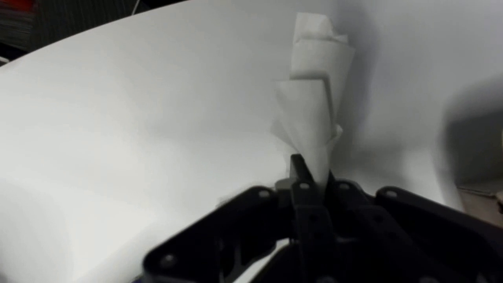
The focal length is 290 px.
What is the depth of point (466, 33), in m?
0.173
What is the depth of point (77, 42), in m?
0.247
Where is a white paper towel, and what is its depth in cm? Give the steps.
Location: (309, 93)
Endpoints: (276, 94), (339, 104)
Apparent span = sqrt((339 - 276)^2 + (104 - 94)^2) = 64 px
Physical span: about 3.5 cm
Depth = focal length * physical span / apparent span = 290 * 3.5 / 64 = 15.9 cm
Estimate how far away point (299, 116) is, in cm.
15.6
